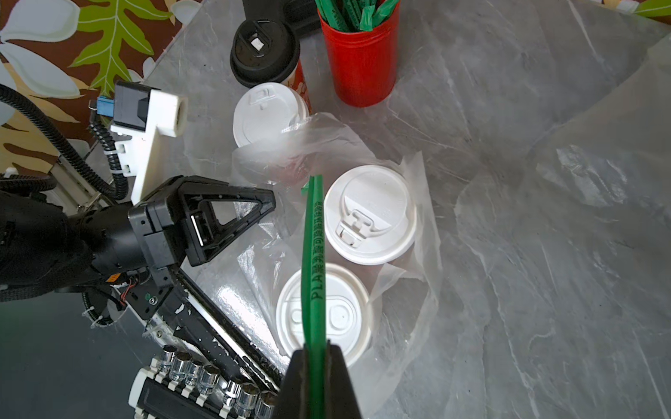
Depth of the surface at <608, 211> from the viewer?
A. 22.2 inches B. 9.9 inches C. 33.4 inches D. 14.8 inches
D
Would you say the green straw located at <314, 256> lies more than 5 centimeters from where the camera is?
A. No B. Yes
B
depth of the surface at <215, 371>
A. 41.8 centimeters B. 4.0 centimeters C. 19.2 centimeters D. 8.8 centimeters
A
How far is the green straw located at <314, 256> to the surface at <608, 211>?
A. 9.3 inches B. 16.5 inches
B
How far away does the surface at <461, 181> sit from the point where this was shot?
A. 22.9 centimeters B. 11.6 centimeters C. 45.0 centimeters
C
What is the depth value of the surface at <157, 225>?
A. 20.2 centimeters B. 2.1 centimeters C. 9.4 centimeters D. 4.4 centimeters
A
